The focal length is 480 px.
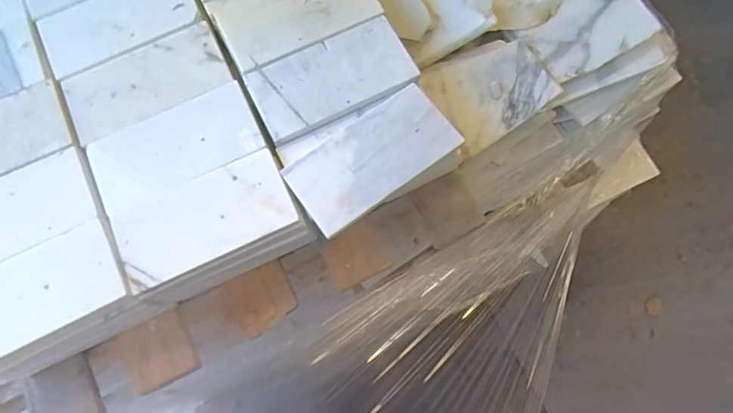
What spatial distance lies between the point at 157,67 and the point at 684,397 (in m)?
1.25

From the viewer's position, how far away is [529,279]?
1016 millimetres

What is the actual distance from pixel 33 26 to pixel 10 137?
0.404 ft

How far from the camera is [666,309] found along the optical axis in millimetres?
1140

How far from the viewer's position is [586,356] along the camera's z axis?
1.10m

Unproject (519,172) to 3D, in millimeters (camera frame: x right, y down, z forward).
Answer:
(192, -43, 599)

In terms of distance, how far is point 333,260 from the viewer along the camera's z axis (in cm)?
48.4

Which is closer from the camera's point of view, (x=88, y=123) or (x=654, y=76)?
(x=88, y=123)

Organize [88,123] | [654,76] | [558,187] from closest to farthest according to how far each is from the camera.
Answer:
[88,123] → [654,76] → [558,187]

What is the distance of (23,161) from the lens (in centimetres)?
43.0

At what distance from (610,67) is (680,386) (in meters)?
0.90

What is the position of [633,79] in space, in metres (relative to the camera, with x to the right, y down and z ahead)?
(0.313, -0.148, 0.560)

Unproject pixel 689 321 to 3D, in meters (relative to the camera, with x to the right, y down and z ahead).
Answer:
(0.756, 0.268, 1.119)

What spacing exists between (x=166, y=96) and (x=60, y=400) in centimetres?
30.1

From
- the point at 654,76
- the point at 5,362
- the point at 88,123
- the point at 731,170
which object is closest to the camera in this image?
the point at 5,362

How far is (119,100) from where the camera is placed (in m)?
0.45

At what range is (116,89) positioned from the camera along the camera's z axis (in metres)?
0.45

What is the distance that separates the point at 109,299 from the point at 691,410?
4.042ft

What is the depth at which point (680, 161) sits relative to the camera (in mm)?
1183

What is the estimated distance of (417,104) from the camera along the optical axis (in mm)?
442

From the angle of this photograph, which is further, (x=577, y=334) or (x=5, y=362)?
(x=577, y=334)

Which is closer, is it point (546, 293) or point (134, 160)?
point (134, 160)

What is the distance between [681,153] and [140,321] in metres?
1.27
